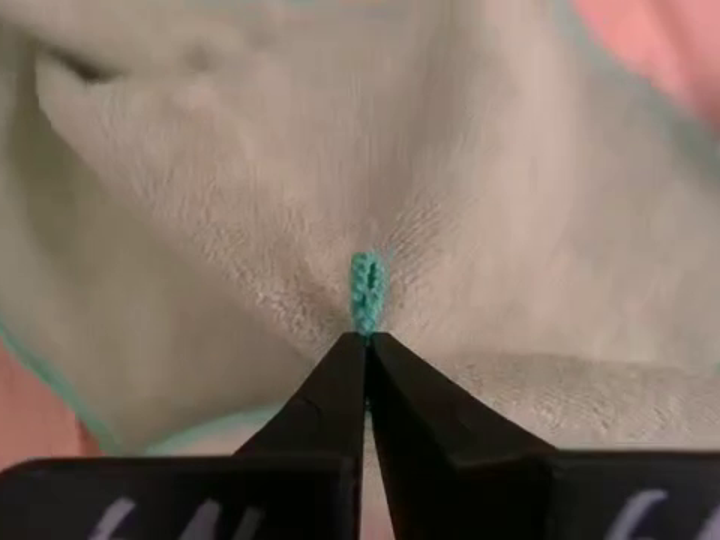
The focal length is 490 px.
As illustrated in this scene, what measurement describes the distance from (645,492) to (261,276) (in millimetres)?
168

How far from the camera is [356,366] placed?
86 millimetres

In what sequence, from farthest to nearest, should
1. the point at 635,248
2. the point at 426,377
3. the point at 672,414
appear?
the point at 635,248 → the point at 672,414 → the point at 426,377

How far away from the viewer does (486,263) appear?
0.647 ft

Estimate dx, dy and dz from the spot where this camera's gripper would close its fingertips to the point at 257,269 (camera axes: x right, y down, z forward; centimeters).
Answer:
(-4.4, -1.9, 8.4)

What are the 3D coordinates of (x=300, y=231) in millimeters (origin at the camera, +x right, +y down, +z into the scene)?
(-24, -15, 195)

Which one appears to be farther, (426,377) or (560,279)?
(560,279)

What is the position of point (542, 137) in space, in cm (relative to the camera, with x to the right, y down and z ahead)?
(7.5, -5.5, 20.8)

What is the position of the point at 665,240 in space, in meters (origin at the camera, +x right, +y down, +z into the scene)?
(0.124, -0.012, 0.208)

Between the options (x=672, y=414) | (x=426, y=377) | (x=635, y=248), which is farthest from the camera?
(x=635, y=248)

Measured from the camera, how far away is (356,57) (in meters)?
0.217

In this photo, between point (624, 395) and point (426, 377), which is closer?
point (426, 377)

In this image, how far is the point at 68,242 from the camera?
233 mm

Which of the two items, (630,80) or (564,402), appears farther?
(630,80)

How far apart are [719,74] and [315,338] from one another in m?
0.204

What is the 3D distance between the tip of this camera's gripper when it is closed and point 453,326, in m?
0.089

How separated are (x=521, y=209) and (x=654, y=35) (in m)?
0.103

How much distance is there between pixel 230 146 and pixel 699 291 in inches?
7.90

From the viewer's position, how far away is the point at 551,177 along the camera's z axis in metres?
0.208

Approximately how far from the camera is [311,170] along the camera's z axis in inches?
8.05

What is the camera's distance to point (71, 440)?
220mm

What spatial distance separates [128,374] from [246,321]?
0.066 metres

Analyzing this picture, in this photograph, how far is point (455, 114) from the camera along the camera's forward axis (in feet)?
0.655

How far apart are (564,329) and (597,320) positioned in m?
0.014

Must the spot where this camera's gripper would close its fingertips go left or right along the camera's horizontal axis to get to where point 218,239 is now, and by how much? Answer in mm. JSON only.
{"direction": "left", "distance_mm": 61}

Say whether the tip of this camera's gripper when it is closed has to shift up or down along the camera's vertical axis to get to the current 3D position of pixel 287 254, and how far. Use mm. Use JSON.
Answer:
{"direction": "up", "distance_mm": 25}

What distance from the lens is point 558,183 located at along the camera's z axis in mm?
210
